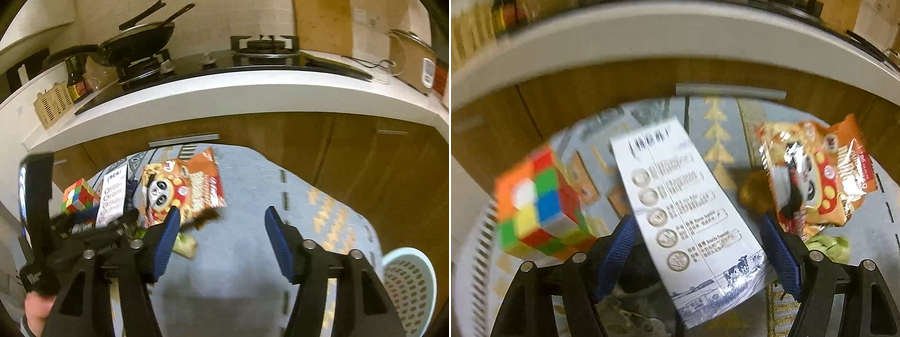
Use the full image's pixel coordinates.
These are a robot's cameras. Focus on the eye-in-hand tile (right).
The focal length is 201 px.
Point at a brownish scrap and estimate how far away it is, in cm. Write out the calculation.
Location: (753, 192)
Opposite edges: (749, 171), (759, 217)
Span in the image = √((759 − 749)² + (217 − 171)²) = 47 px
True span ≈ 3.6 cm
Depth = focal length × true span / span in the image = 201 × 3.6 / 47 = 15.4 cm
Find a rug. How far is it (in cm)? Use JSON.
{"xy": [719, 132], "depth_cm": 19.8}
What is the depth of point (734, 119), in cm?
21.0
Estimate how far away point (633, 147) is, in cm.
13.3
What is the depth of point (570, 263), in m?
0.06
